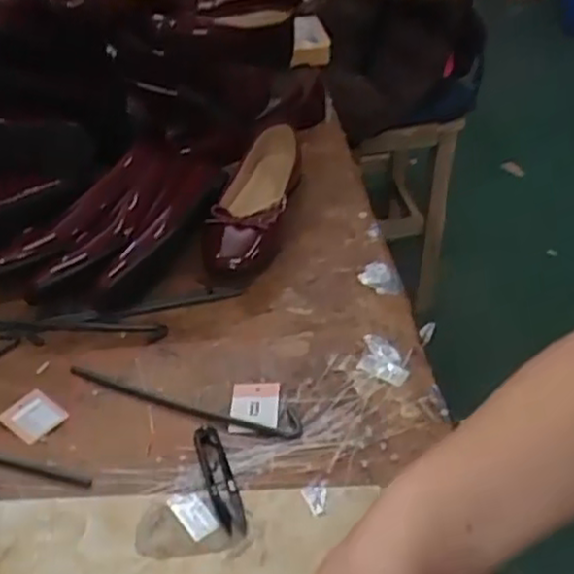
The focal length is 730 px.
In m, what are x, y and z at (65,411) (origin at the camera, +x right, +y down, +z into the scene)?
(-0.182, 0.102, 0.586)

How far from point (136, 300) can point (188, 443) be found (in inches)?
7.08

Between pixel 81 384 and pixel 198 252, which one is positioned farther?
pixel 198 252

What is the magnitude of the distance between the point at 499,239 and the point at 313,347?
1622mm

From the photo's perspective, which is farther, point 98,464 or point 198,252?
point 198,252

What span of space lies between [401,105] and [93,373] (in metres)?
0.908

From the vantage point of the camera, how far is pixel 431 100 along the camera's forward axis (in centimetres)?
136.0

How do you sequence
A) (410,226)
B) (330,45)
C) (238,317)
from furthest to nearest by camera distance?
1. (410,226)
2. (330,45)
3. (238,317)

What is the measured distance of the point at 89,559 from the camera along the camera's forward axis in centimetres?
47.0

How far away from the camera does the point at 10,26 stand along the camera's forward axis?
2.111ft

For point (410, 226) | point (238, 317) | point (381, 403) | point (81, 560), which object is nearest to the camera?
point (81, 560)

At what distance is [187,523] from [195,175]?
1.382ft

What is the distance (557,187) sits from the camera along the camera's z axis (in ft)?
7.153

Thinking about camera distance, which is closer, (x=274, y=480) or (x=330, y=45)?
(x=274, y=480)

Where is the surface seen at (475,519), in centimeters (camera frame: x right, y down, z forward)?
(7.9, 9.8, 30.9)

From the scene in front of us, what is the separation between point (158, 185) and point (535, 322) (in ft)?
5.788

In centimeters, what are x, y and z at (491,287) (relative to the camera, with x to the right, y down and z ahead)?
(59.5, 0.4, 215.6)

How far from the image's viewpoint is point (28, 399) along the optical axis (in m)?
0.589

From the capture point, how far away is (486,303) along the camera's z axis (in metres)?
2.145

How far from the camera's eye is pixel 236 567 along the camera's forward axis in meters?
0.466

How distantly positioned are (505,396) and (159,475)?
0.273 meters

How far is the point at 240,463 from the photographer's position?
537 mm

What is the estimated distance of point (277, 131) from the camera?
865 mm
